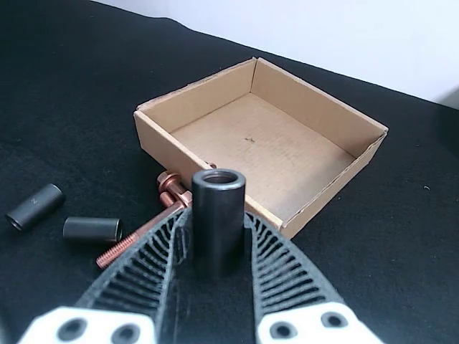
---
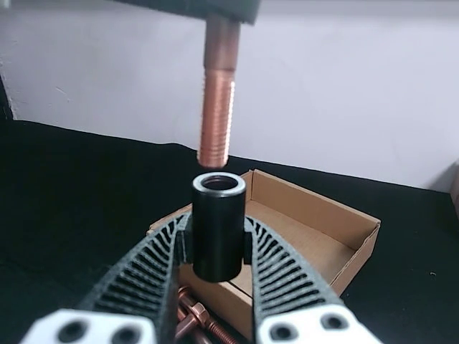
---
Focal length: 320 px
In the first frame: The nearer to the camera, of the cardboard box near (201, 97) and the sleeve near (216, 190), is the sleeve.
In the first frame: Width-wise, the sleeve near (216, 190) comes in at 18 mm.
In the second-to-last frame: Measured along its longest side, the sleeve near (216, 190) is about 40 mm.
